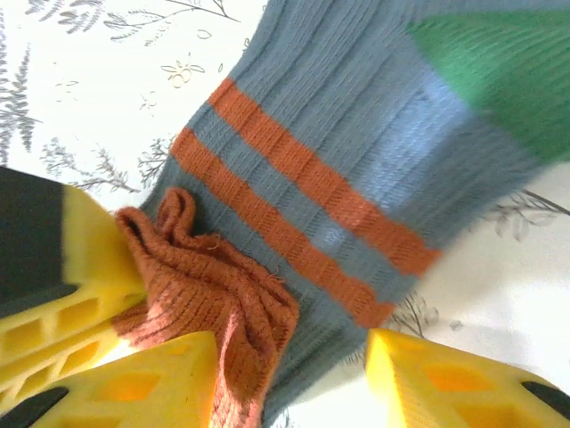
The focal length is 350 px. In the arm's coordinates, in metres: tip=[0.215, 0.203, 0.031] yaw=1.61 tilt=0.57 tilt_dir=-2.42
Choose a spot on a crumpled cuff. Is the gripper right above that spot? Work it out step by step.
Crumpled cuff: pixel (213, 303)
Spot straight below the gripper: (308, 330)
Offset right in the picture ≈ -0.024 m
Offset up in the picture ≈ 0.009 m
Picture right, in the arm's axes = (cos(yaw), sin(yaw)) = (cos(1.61), sin(1.61)) = (-0.039, 0.999)
Picture up, in the arm's axes = (-sin(yaw), cos(yaw)) = (-0.999, -0.039)
Move = offset right × picture right + offset up × picture up = -0.024 × (-0.039, 0.999) + 0.009 × (-0.999, -0.039) = (-0.008, -0.024) m
Goal = tip + move = (0.215, 0.203) + (-0.008, -0.024) = (0.207, 0.179) m
Length of the move = √((-0.008)² + (-0.024)²) = 0.025 m
Lined up (within 0.02 m)? 0.025 ≥ 0.02, so no
